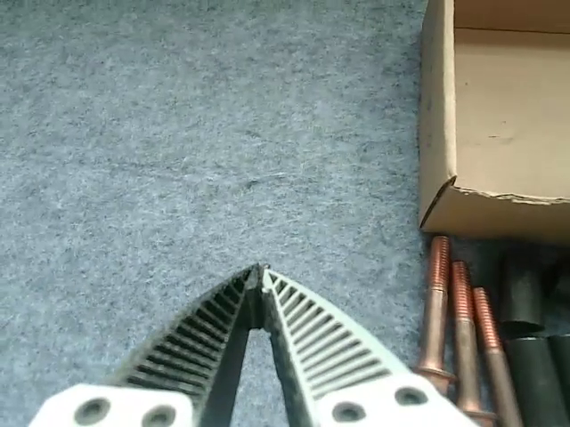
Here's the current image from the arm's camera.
(1) Is it the case that the surface at 443,305 is closer to the camera than the surface at 309,55? (yes/no)
Solution: yes
(2) Estimate the distance from the camera to the surface at 289,308. Use centimetres. Roughly is fine. Don't use digits.
Solution: eleven centimetres
(3) What's the distance to the surface at 270,46 from the camera position, in centimetres? Roughly is fine. Don't use digits.
Solution: twenty-eight centimetres
(4) Which is nearer to the camera, would you say: the surface at 181,61 or the surface at 214,310?
Solution: the surface at 214,310
(5) In this picture, how far from the camera is the surface at 517,67, in centimetres? Roughly is fine. Don't use digits.
Solution: twenty-five centimetres
